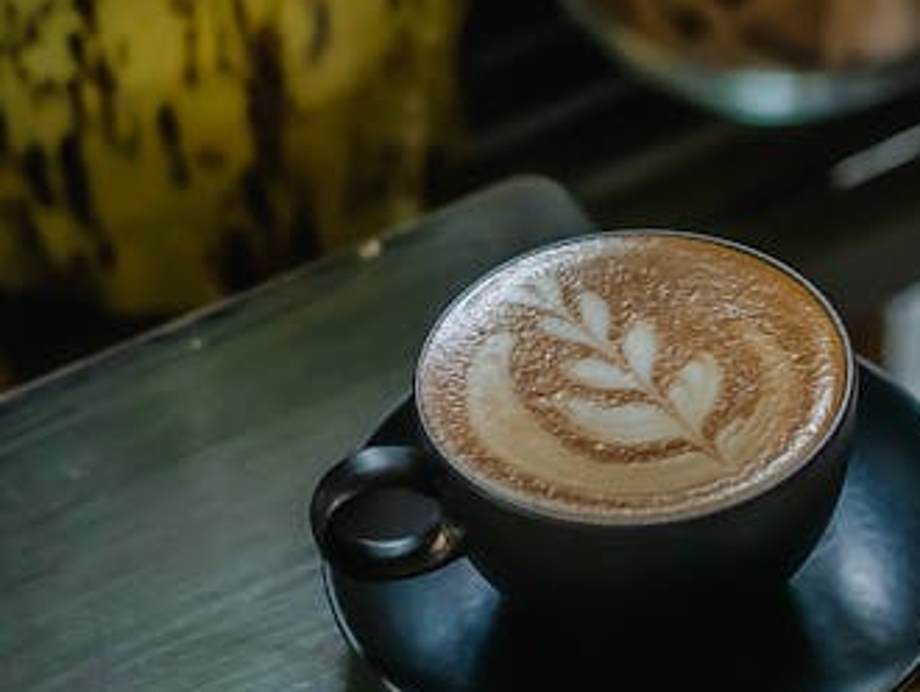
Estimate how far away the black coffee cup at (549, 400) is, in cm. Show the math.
Edges: (312, 493), (841, 493)
Actual size ≈ 12.7 cm
Size in the image = 841 − 312 = 529 px
Focal length ≈ 2470 px
Depth = focal length × actual size / size in the image = 2470 × 12.7 / 529 = 59.3 cm
